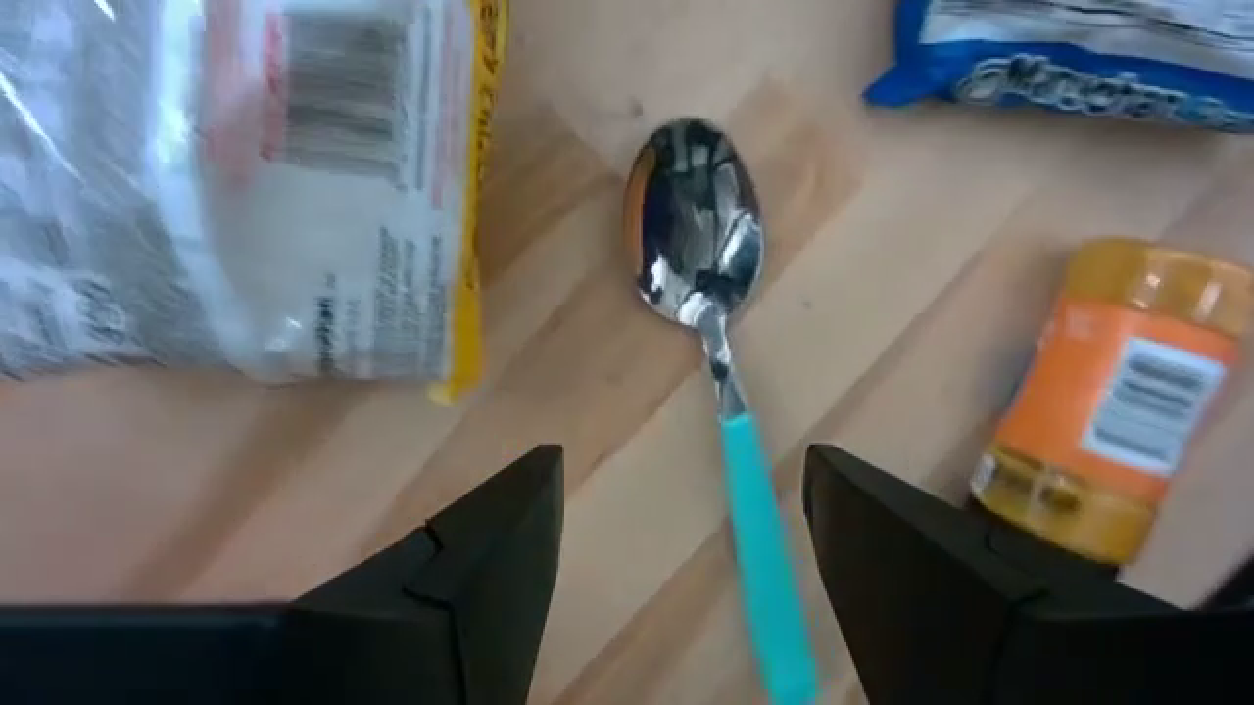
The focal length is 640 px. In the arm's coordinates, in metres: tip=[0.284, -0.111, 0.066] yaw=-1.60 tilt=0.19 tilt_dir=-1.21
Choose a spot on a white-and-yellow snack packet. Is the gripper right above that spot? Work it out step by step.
White-and-yellow snack packet: pixel (238, 179)
Where the gripper would land: (619, 350)
Gap right in the picture ≈ -0.077 m
Gap up in the picture ≈ 0.050 m
Picture right, in the arm's axes = (cos(yaw), sin(yaw)) = (cos(-1.60), sin(-1.60)) = (-0.029, -1.000)
Picture up, in the arm's axes = (-sin(yaw), cos(yaw)) = (1.000, -0.029)
Move = gap right × picture right + gap up × picture up = -0.077 × (-0.029, -1.000) + 0.050 × (1.000, -0.029) = (0.052, 0.076) m
New position = tip + move = (0.284, -0.111) + (0.052, 0.076) = (0.336, -0.035) m
Length of the move = √(0.052² + 0.076²) = 0.092 m
Lined up (within 0.02 m)? 0.092 ≥ 0.02, so no
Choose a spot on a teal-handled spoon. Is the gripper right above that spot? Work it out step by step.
Teal-handled spoon: pixel (716, 351)
Where the gripper would land: (619, 350)
Gap right in the picture ≈ 0.028 m
Gap up in the picture ≈ 0.000 m
Picture right, in the arm's axes = (cos(yaw), sin(yaw)) = (cos(-1.60), sin(-1.60)) = (-0.029, -1.000)
Picture up, in the arm's axes = (-sin(yaw), cos(yaw)) = (1.000, -0.029)
Move = gap right × picture right + gap up × picture up = 0.028 × (-0.029, -1.000) + 0.000 × (1.000, -0.029) = (-0.001, -0.028) m
New position = tip + move = (0.284, -0.111) + (-0.001, -0.028) = (0.283, -0.139) m
Length of the move = √((-0.001)² + (-0.028)²) = 0.028 m
Lined up (within 0.02 m)? 0.028 ≥ 0.02, so no
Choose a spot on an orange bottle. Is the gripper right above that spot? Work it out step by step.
Orange bottle: pixel (1108, 394)
Where the gripper would land: (619, 350)
Gap right in the picture ≈ 0.128 m
Gap up in the picture ≈ -0.008 m
Picture right, in the arm's axes = (cos(yaw), sin(yaw)) = (cos(-1.60), sin(-1.60)) = (-0.029, -1.000)
Picture up, in the arm's axes = (-sin(yaw), cos(yaw)) = (1.000, -0.029)
Move = gap right × picture right + gap up × picture up = 0.128 × (-0.029, -1.000) + (-0.008) × (1.000, -0.029) = (-0.012, -0.128) m
New position = tip + move = (0.284, -0.111) + (-0.012, -0.128) = (0.272, -0.239) m
Length of the move = √((-0.012)² + (-0.128)²) = 0.129 m
Lined up (within 0.02 m)? 0.129 ≥ 0.02, so no
